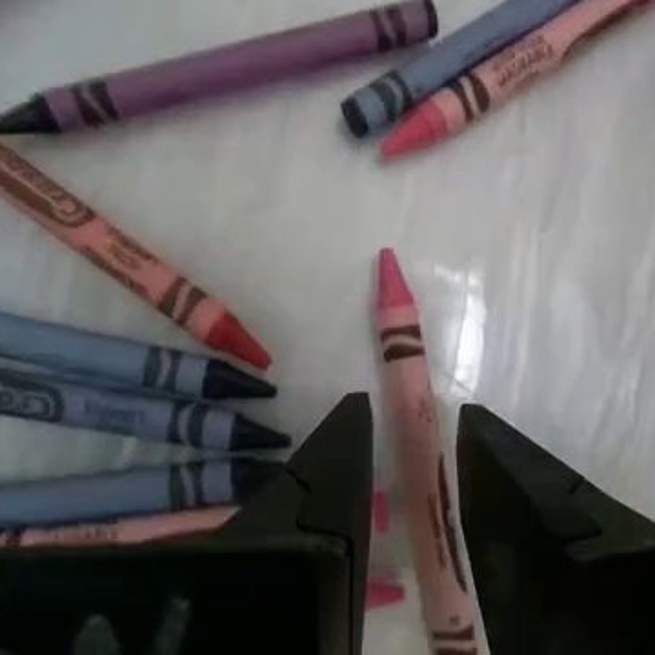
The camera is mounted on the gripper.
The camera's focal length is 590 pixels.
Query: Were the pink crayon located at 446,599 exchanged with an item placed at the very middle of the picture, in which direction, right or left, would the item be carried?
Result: right
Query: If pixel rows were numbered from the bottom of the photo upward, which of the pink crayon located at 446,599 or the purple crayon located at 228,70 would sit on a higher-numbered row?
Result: the purple crayon
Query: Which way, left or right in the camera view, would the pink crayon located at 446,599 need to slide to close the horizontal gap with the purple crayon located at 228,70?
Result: left
